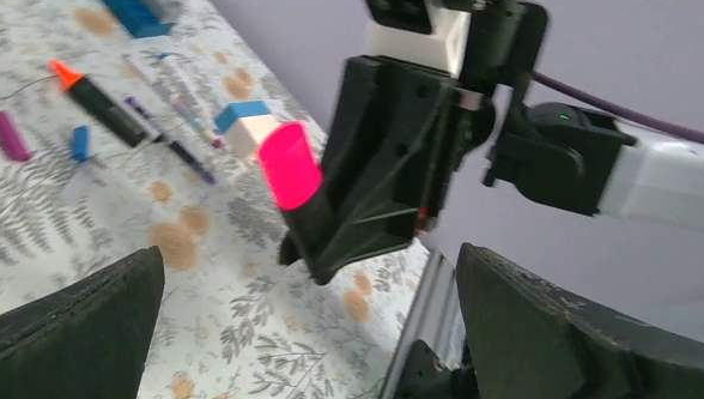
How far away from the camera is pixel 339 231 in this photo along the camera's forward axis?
0.263 m

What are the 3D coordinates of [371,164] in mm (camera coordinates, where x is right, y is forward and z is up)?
(10, 276, 19)

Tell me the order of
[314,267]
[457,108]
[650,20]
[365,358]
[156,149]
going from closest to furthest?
[314,267] < [457,108] < [156,149] < [365,358] < [650,20]

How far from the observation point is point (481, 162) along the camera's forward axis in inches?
28.83

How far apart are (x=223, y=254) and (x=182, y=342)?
10.0cm

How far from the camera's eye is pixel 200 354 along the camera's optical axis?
381 mm

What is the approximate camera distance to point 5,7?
1.414 feet

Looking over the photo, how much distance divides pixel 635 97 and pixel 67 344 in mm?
700

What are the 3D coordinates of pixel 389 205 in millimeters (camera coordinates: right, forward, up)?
(21, 292, -3)

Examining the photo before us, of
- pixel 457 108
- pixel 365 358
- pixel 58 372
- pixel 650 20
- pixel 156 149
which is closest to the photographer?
pixel 58 372

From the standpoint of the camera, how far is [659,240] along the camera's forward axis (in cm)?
70.1

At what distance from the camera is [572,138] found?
339 mm

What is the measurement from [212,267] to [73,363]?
357 mm

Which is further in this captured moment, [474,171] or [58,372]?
[474,171]

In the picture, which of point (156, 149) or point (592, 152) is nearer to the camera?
point (592, 152)

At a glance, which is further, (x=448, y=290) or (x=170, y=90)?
(x=448, y=290)

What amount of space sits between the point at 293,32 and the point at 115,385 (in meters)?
0.684

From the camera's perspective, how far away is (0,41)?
0.407 metres

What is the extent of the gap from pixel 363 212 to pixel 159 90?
34.8 cm

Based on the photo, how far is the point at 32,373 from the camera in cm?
7.7

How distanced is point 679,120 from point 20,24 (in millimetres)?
722

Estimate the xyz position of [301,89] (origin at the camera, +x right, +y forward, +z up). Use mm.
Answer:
(-76, 759, 163)

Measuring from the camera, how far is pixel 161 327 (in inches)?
14.47
